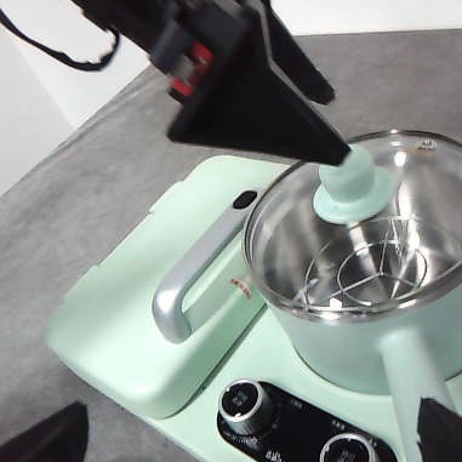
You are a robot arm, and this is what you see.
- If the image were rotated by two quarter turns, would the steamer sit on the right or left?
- Left
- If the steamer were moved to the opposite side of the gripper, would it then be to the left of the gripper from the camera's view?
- Yes
